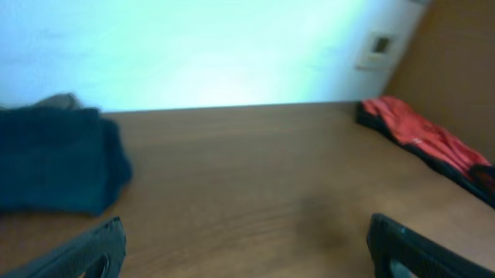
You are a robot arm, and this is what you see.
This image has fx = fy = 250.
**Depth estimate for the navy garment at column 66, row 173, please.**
34.8 cm.

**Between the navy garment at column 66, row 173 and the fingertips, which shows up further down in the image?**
The fingertips are further down in the image.

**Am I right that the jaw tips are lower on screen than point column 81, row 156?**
Yes.

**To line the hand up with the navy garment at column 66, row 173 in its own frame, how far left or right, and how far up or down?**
The gripper should go 25.4 cm to the left and 12.4 cm down.

